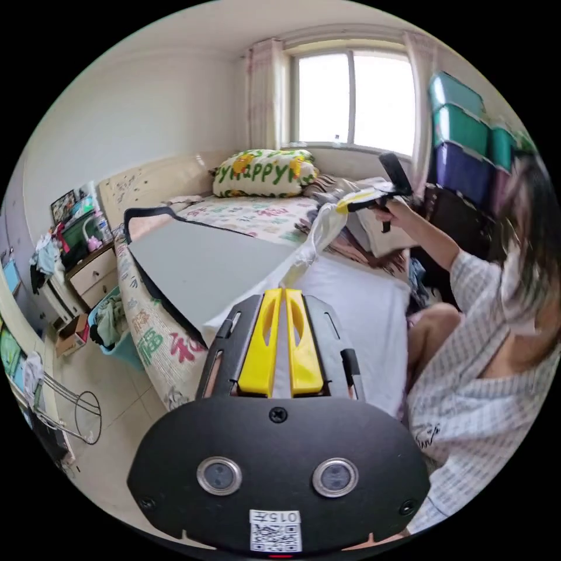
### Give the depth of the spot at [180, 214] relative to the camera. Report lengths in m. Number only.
1.29

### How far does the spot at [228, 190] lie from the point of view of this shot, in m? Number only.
1.56

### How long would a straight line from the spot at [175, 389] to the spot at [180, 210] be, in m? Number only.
1.68

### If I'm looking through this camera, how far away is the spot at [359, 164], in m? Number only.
1.33

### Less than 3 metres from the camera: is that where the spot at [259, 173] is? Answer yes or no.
yes

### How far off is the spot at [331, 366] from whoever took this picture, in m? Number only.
0.07

